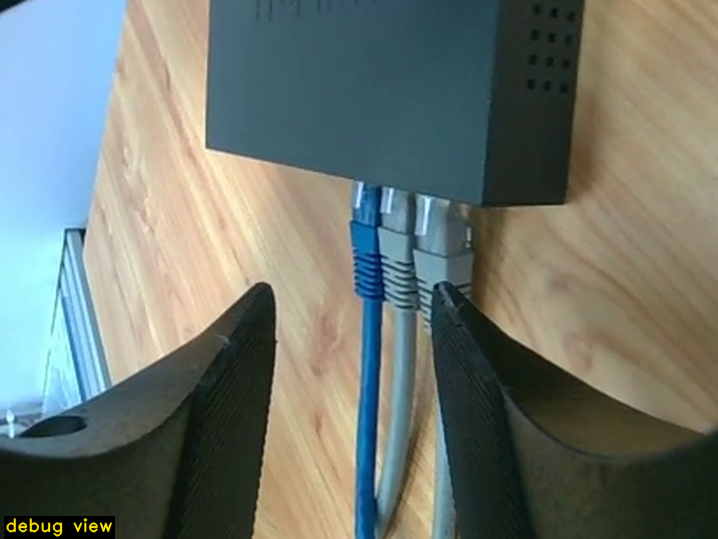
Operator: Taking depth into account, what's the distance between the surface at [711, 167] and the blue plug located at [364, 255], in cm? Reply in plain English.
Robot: It's about 9.5 cm.
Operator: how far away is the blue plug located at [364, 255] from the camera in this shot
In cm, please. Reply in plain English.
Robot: Approximately 19.2 cm.
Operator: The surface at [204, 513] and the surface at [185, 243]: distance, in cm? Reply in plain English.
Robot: Roughly 30.1 cm.
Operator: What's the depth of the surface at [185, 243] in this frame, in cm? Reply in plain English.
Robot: Roughly 36.7 cm.
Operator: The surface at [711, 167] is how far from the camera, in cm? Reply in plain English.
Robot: That's 12.0 cm.
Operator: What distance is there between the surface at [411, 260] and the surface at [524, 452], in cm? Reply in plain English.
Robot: Looks like 10.9 cm.
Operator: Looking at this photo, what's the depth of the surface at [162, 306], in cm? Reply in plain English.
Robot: Roughly 40.7 cm from the viewpoint.
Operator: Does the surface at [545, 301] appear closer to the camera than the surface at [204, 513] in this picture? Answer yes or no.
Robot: no
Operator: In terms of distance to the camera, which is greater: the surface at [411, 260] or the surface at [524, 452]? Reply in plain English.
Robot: The surface at [411, 260] is further away.
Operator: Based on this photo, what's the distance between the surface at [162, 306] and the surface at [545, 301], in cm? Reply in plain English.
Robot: It comes to 29.7 cm.
